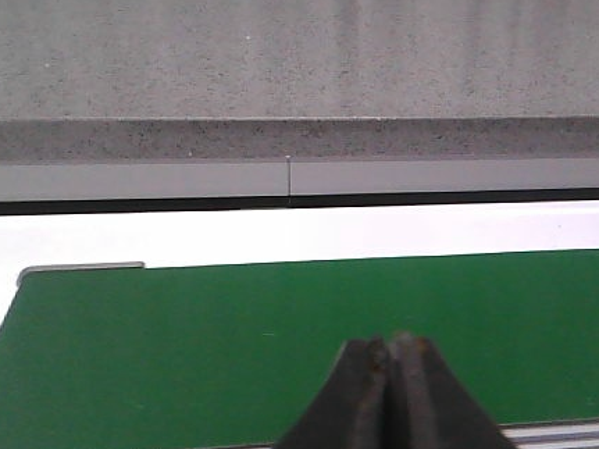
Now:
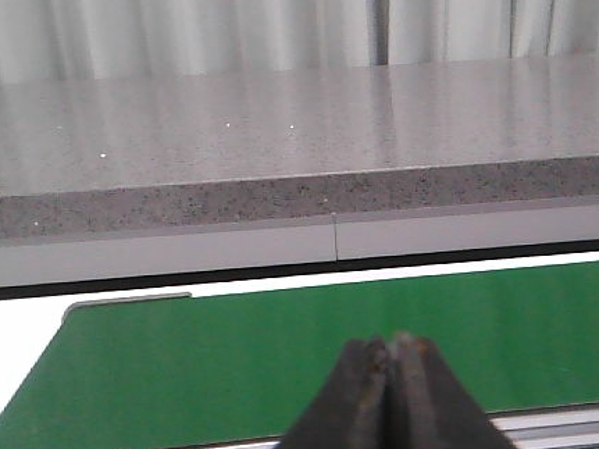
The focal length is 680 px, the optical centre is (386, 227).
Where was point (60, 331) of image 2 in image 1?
[14, 303]
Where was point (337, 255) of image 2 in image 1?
[289, 190]
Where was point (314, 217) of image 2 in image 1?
[268, 157]
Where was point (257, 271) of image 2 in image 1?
[210, 202]
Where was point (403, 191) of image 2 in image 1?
[358, 138]
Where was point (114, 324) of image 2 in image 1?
[69, 297]
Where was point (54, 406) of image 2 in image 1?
[17, 398]
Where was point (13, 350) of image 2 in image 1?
out of view
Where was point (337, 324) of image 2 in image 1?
[283, 312]
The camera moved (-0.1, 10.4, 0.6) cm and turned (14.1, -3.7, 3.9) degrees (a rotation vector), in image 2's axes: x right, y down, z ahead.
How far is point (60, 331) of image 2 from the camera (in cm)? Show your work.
Match in image 1: (14, 303)
Lens distortion: small
With the camera's turn undone = (14, 303) rotated by (-14.1, 3.7, -3.9) degrees = (60, 500)
Disparity in y = 500 - 331 = 169 px
Pixels from centre = 500 - 227 = 273 px
Depth = (focal length × move down - pixels from centre × move ahead) / disparity = (680 × 10.4 - 273 × 0.6) / 169 = (7072 - 163.8) / 169 = 6908.2 / 169 = 40.9 cm
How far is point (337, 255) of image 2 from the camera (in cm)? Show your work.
Match in image 1: (289, 190)
Lens distortion: small
With the camera's turn undone = (289, 190) rotated by (-14.1, 3.7, -3.9) degrees = (336, 364)
Disparity in y = 364 - 255 = 109 px
Pixels from centre = 364 - 227 = 137 px
Depth = (focal length × move down - pixels from centre × move ahead) / disparity = (680 × 10.4 - 137 × 0.6) / 109 = (7072 - 82.2) / 109 = 6989.8 / 109 = 64.1 cm
